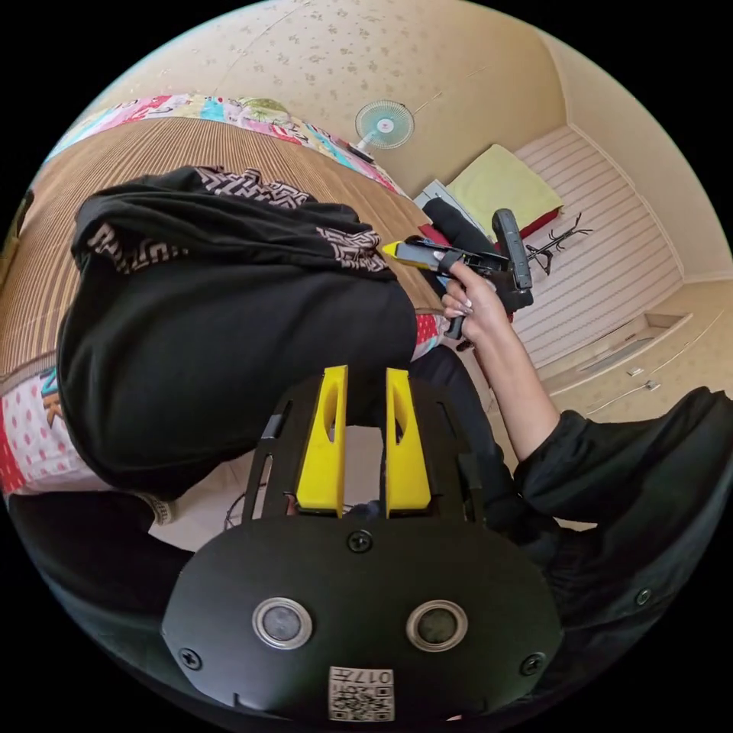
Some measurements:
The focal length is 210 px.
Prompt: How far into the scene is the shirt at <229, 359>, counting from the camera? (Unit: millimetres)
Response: About 206 millimeters

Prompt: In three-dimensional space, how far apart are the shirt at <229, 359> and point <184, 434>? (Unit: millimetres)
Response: About 98 millimeters

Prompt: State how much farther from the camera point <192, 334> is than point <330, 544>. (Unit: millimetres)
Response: About 131 millimeters

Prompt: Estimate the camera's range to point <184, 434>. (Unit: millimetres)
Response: About 175 millimeters

